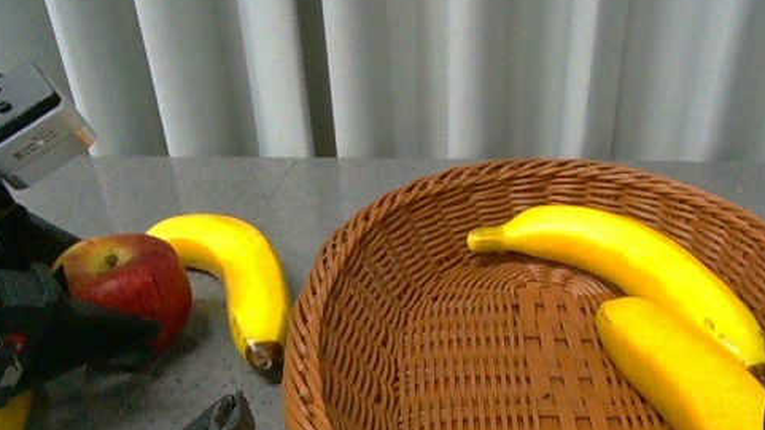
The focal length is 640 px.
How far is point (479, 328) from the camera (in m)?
0.363
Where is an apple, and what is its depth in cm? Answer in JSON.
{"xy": [131, 273], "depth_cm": 33.3}
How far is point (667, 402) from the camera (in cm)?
28.3
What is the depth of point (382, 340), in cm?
34.1
